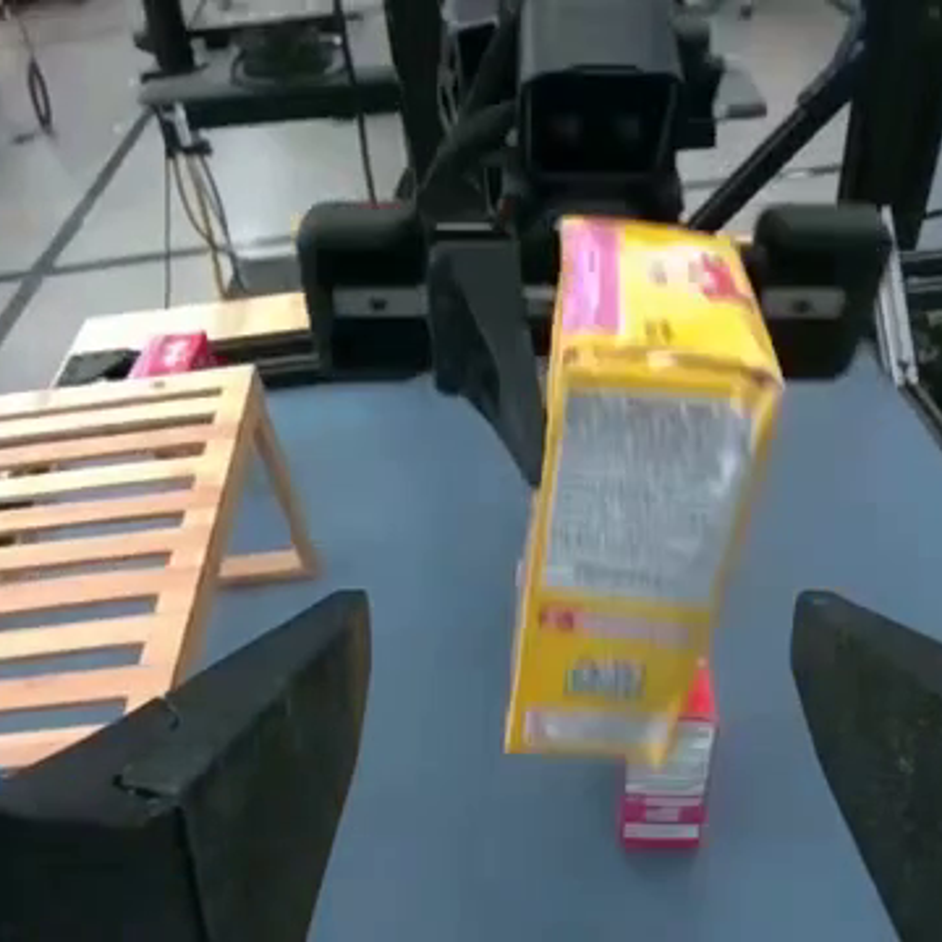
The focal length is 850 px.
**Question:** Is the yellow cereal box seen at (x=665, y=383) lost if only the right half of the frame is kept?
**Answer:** no

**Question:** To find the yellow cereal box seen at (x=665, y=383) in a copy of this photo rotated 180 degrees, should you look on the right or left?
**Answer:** left

